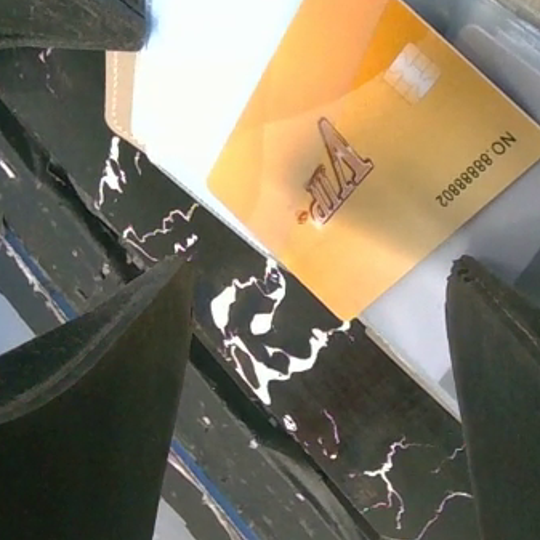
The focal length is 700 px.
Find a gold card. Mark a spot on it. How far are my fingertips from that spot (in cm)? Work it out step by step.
Where the fingertips would meet: at (317, 267), depth ≈ 14.9 cm
Gold card: at (378, 143), depth ≈ 14.5 cm
Forward = object depth − fingertip depth = 14.5 − 14.9 = -0.4 cm
Right of the fingertips ≈ 1.3 cm
Down from the fingertips ≈ -2.6 cm
Straight-line distance = √(forward² + right² + down²) = √((-0.4)² + 1.3² + (-2.6)²) = 2.9 cm
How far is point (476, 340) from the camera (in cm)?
12.1
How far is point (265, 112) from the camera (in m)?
0.16
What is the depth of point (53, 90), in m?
0.26
